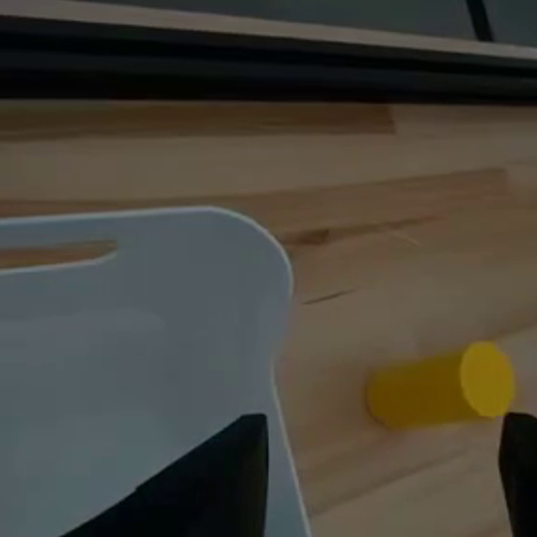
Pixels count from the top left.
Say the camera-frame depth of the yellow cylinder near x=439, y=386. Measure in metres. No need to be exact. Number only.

0.24

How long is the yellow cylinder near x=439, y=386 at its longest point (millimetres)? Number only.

67

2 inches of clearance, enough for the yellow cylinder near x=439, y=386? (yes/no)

Yes

